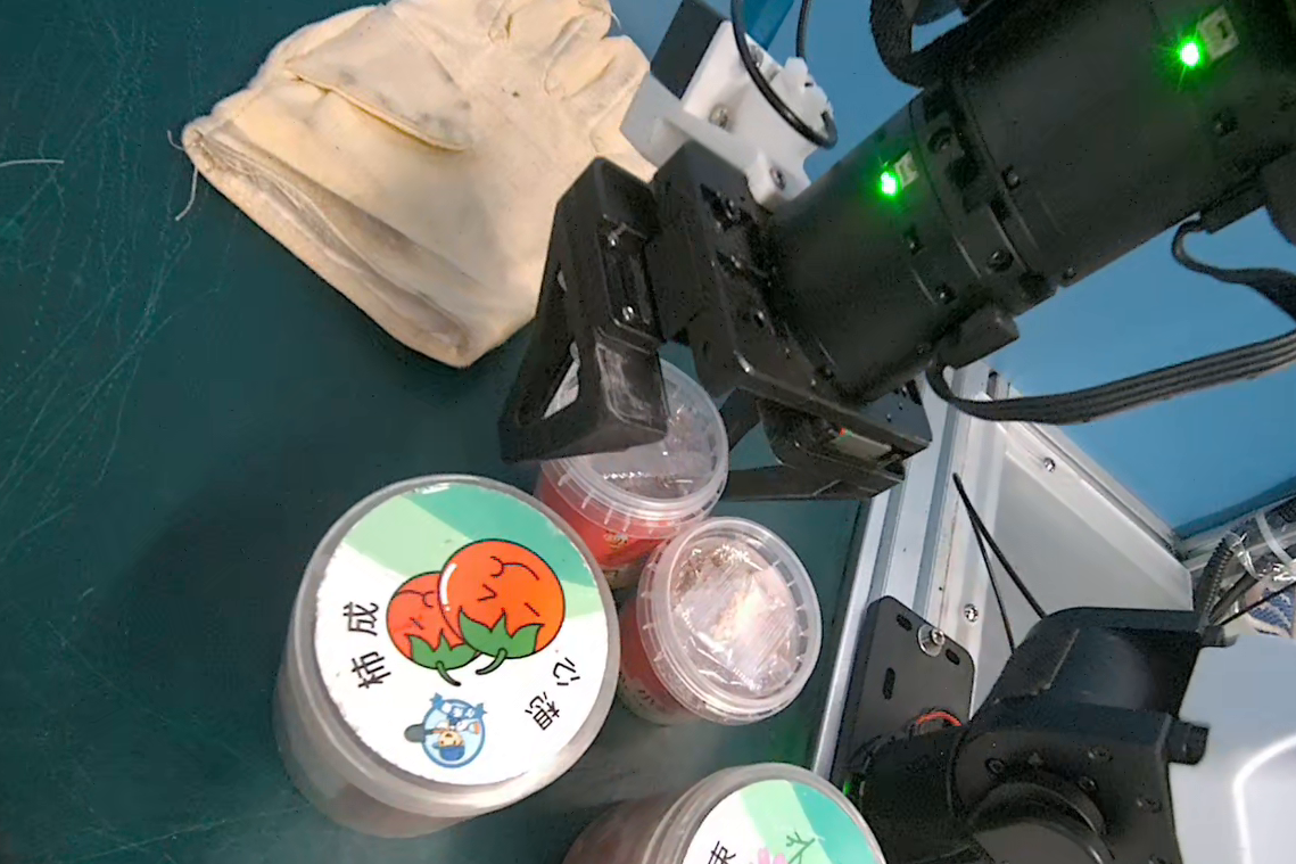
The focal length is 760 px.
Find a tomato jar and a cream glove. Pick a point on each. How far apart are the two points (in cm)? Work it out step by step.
Tomato jar: at (444, 686), depth: about 18.8 cm
Cream glove: at (413, 126), depth: about 32.7 cm
Offset in the image plane: about 20.7 cm
Depth offset = 32.7 - 18.8 = 13.9 cm
Straight-line distance = sqrt(offset in the image plane^2 + depth offset^2) = sqrt(20.7^2 + 13.9^2) = 24.9 cm
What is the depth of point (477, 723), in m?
0.19
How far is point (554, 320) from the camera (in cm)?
22.0
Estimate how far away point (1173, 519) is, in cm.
59.2
